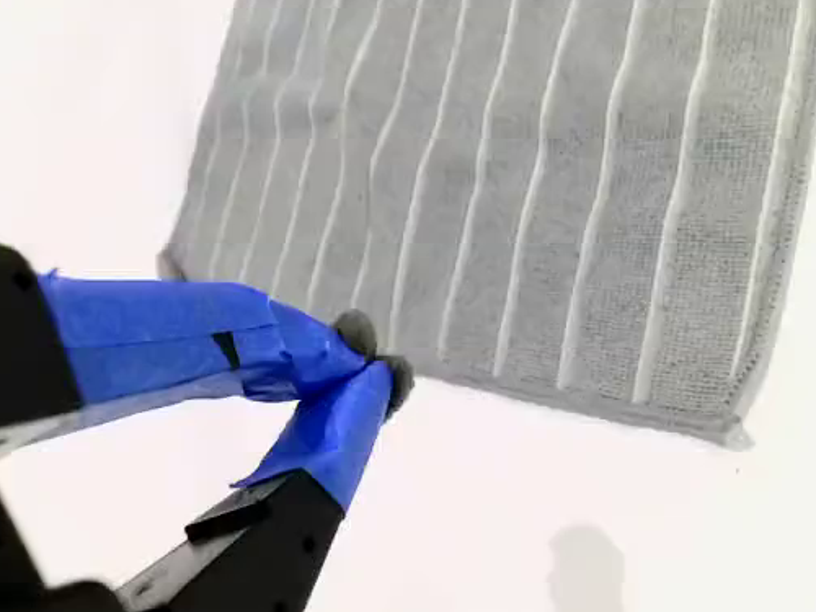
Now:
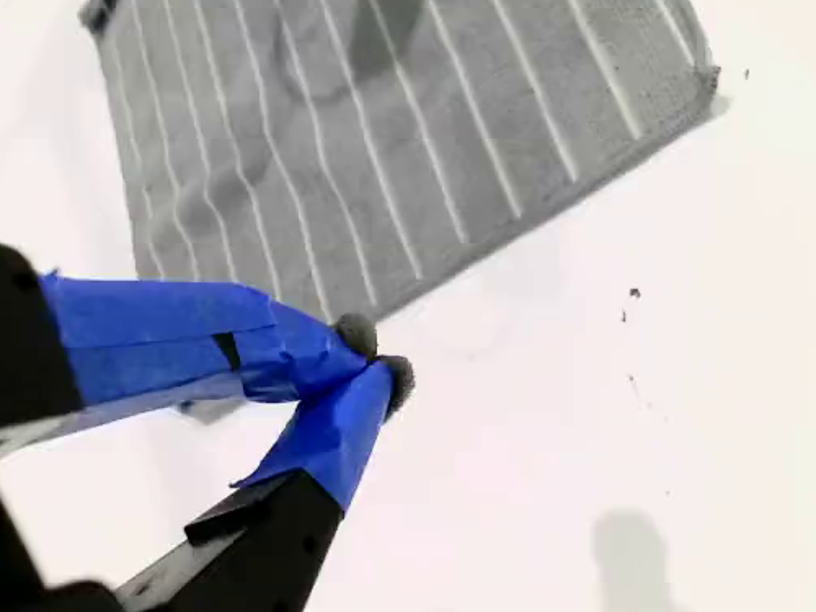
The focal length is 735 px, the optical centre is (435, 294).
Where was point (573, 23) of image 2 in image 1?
out of view
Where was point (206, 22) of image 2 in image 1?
out of view
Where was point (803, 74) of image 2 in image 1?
out of view
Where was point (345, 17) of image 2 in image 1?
out of view
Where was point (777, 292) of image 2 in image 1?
out of view
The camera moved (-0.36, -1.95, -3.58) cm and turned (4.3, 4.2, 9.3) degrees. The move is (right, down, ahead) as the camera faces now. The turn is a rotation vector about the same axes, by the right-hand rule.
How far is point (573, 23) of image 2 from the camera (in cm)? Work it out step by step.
Same point in image 1: out of view, so can't triangulate
Depth ~ 26.7 cm
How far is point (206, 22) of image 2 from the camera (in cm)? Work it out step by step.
Same point in image 1: out of view, so can't triangulate
Depth ~ 40.0 cm
